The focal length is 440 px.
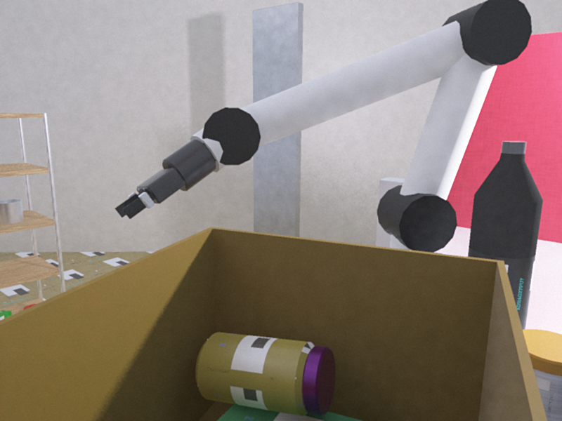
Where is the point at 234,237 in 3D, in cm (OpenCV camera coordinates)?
(-5.2, 3.0, 48.6)

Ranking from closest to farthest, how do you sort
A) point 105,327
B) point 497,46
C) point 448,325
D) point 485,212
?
point 105,327 < point 448,325 < point 485,212 < point 497,46

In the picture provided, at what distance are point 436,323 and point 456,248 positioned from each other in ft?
2.657

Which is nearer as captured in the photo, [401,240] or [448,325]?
[448,325]

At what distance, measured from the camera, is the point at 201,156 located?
811mm

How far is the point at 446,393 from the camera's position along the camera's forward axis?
0.430 metres

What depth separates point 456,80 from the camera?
766mm

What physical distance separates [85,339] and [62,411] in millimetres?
51

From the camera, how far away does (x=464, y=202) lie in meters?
1.368

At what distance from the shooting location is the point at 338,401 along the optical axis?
1.566 ft

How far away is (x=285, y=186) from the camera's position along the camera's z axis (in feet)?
7.845

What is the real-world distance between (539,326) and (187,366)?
59.8 centimetres

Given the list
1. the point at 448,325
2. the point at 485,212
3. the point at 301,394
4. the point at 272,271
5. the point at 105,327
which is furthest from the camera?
the point at 485,212

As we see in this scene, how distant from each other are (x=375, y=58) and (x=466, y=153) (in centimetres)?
68.6

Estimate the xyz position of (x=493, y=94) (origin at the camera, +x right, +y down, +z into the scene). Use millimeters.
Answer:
(612, -335, 1267)

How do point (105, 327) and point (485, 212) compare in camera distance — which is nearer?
point (105, 327)

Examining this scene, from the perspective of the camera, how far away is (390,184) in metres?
2.174

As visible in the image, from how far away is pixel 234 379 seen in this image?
1.343ft

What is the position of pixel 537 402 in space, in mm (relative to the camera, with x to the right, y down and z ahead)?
(116, 87, 199)

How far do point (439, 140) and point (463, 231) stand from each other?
0.643m

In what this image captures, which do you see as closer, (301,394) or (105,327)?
(105,327)

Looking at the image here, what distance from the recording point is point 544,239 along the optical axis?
4.084 feet
